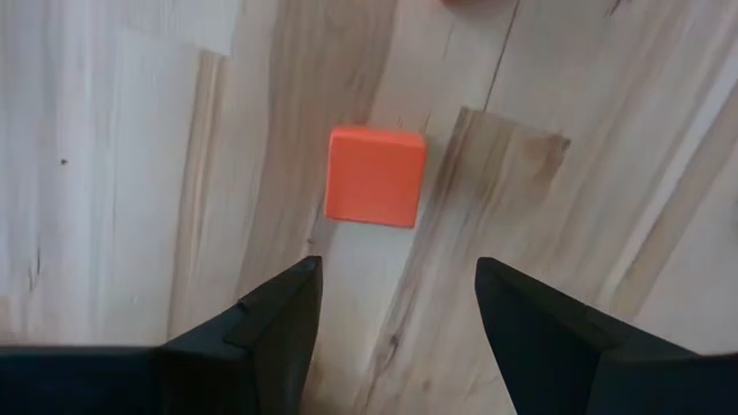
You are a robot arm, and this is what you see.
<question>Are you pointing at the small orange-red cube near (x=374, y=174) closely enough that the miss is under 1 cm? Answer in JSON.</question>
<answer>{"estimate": false}</answer>
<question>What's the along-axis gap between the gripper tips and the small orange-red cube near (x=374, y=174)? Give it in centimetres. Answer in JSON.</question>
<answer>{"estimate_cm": 1.9}</answer>
